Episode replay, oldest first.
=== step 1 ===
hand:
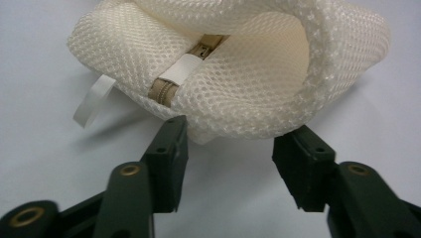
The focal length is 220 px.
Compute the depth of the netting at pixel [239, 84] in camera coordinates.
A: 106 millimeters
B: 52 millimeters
A
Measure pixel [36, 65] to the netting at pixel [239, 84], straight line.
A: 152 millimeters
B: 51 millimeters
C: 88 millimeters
A
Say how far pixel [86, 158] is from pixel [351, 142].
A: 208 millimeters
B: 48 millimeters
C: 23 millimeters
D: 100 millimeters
A
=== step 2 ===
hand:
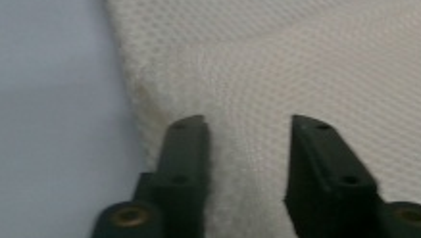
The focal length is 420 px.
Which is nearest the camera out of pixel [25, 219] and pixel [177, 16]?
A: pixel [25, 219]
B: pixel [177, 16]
A
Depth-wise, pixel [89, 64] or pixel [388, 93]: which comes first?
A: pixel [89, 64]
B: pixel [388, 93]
A
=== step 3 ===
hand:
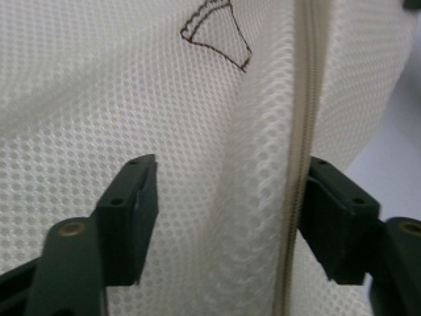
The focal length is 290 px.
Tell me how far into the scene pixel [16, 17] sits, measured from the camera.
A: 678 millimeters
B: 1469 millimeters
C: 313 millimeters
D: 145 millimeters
D
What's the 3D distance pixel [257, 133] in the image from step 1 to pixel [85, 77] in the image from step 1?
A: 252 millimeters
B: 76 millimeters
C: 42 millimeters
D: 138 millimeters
D
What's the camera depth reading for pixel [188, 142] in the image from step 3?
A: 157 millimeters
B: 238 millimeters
A
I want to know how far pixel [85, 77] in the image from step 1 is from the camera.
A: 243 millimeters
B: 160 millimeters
B
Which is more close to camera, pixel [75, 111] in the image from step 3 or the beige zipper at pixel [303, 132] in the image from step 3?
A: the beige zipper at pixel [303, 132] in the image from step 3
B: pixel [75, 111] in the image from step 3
A
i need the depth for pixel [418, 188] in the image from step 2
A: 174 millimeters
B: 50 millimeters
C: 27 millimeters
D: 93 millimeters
A
